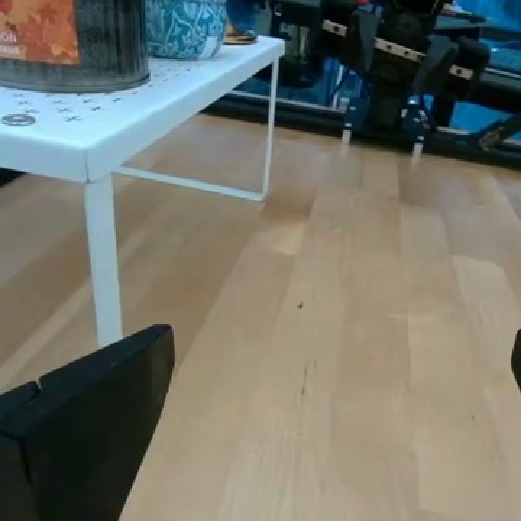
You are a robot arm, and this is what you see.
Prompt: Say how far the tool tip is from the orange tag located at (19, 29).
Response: 0.170 metres.

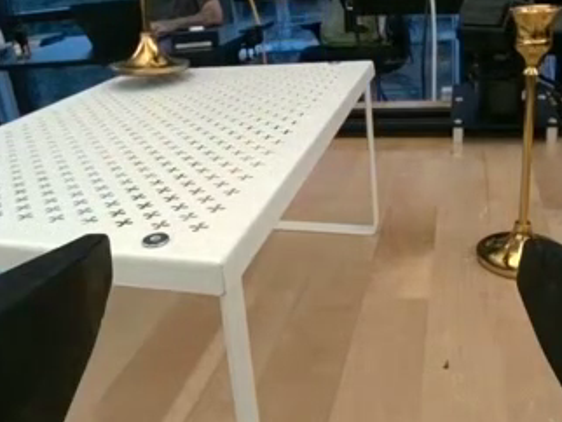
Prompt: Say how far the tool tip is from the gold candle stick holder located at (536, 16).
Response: 0.361 metres.

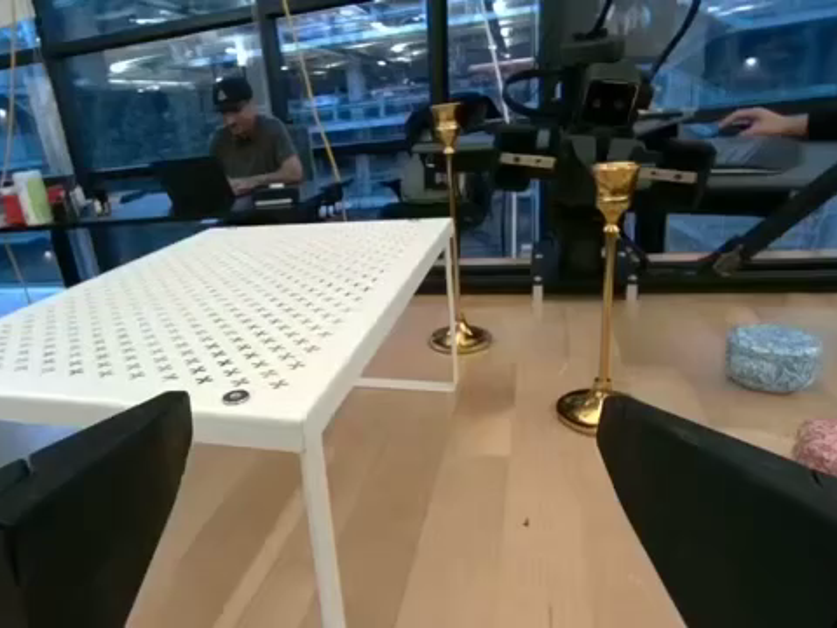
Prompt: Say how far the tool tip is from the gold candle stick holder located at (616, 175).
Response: 0.396 metres.

